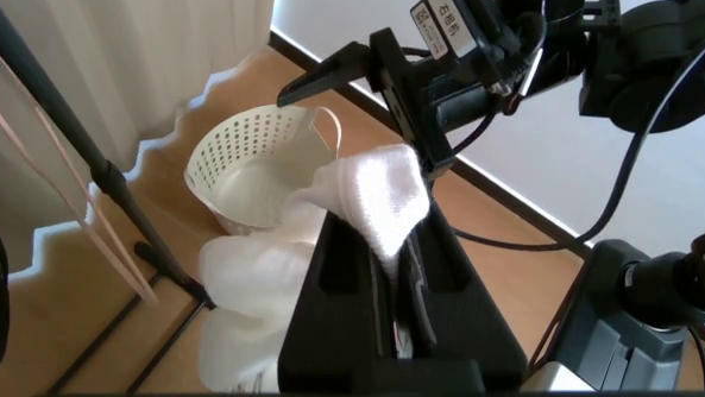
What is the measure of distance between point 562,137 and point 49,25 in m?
1.401

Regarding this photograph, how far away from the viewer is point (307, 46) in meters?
1.575

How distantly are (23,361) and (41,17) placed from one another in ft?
2.961

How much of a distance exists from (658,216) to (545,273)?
0.424 metres

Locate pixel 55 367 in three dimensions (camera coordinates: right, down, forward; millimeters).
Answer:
(-817, 466, 1063)

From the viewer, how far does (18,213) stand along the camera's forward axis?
1.007 meters

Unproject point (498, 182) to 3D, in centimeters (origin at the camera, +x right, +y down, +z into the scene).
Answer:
(58.3, -6.6, 156.5)

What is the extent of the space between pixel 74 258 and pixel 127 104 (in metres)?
0.500

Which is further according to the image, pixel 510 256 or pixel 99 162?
pixel 510 256

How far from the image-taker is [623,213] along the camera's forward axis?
135.4 cm

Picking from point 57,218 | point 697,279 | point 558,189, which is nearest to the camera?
point 697,279

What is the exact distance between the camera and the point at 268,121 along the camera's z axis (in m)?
1.247

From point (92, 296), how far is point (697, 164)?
1.792 metres

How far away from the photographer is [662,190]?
121.6cm

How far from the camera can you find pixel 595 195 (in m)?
1.367

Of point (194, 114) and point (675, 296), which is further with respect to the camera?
point (194, 114)

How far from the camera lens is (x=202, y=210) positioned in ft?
4.385

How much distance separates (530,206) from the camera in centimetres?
154.9

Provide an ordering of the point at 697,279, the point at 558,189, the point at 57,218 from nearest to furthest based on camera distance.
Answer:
the point at 697,279 < the point at 57,218 < the point at 558,189

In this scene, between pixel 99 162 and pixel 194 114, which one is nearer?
pixel 99 162

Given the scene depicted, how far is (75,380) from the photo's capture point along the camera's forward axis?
106.3cm

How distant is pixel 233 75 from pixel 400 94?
1468 mm

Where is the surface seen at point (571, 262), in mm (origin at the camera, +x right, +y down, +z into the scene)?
(886, 257, 1589)
